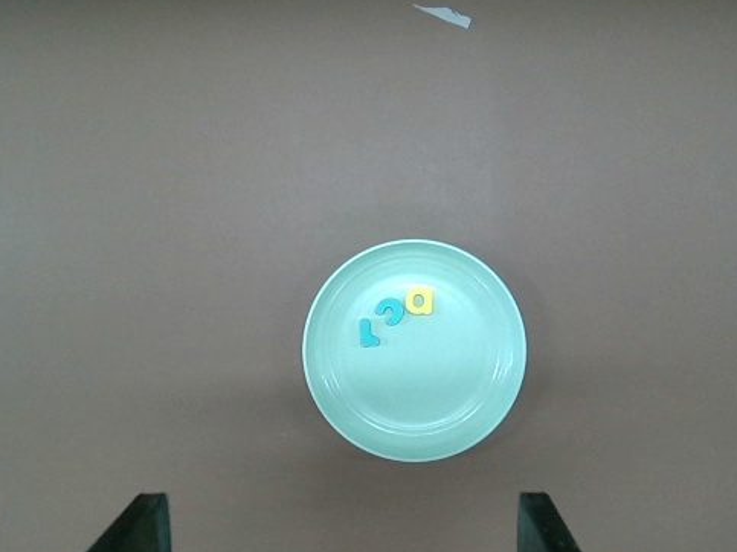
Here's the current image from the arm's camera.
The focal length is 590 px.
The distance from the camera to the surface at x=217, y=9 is 557 millimeters.
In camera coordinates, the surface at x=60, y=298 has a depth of 565 millimeters.
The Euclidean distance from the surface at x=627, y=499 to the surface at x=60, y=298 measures 564 millimeters.
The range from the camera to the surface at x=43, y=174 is 566 millimeters.
